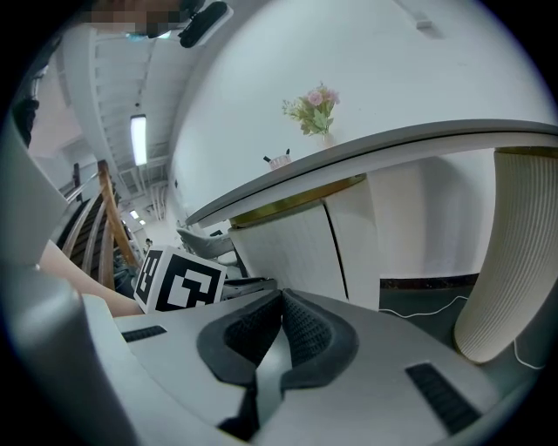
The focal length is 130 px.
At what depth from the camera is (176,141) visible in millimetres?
1729

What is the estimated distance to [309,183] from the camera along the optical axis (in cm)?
11.8

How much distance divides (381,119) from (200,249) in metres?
1.220

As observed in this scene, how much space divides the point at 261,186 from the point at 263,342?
0.127 metres

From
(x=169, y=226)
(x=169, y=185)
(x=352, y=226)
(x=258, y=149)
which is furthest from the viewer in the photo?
(x=169, y=226)

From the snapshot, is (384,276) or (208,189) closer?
(384,276)

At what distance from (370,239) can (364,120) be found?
56.0 cm

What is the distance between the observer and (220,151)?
109.6 centimetres

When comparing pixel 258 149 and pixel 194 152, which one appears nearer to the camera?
pixel 258 149

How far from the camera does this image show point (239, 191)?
121mm

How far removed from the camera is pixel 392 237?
0.555m

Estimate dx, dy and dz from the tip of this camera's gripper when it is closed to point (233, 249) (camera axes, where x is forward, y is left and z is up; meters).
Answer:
(0.749, 0.317, -0.118)

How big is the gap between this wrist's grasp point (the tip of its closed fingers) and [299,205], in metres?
0.143

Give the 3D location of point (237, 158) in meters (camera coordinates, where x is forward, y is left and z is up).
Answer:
(0.990, 0.358, 0.546)

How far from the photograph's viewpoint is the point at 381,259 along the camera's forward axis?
0.630 m

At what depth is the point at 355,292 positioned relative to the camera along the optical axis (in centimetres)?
26.1

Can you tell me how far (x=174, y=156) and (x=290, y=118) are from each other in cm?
274.2

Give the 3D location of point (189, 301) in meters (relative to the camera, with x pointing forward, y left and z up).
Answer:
(0.091, 0.079, -0.067)

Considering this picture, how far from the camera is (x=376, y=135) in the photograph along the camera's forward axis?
72 mm

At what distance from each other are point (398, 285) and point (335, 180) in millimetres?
915

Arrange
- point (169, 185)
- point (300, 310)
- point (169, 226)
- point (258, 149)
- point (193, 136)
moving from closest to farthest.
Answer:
point (300, 310) → point (258, 149) → point (193, 136) → point (169, 185) → point (169, 226)

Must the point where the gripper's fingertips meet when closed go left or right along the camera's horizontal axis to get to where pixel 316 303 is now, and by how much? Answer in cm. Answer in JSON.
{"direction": "right", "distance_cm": 3.1}

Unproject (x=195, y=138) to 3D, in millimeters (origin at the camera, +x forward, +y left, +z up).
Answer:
(1291, 1055, 1068)

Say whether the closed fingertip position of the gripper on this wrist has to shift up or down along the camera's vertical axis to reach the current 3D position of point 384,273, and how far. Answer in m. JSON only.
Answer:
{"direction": "down", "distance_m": 0.244}

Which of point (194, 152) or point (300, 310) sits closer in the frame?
point (300, 310)

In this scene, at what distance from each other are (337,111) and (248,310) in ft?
2.549

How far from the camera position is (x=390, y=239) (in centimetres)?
56.7
